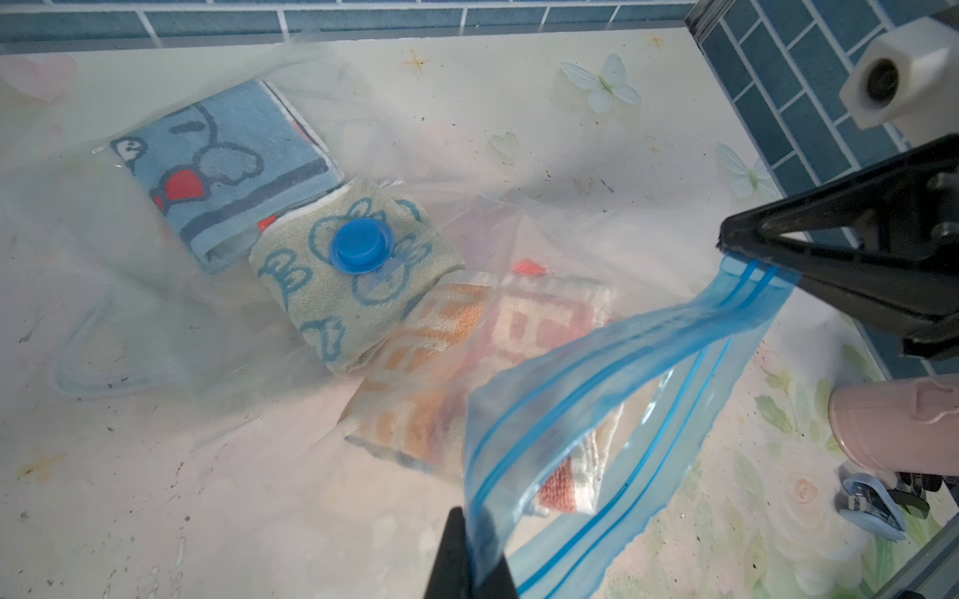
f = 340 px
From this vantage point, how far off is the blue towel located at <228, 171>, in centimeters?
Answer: Maybe 29.7 centimeters.
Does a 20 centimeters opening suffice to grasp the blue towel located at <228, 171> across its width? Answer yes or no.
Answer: Yes
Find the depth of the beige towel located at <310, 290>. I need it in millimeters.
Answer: It's about 279 millimeters away.
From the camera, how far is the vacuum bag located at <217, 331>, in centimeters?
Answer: It's 26.5 centimeters away.
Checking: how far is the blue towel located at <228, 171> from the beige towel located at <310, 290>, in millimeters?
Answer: They're about 131 millimeters apart.
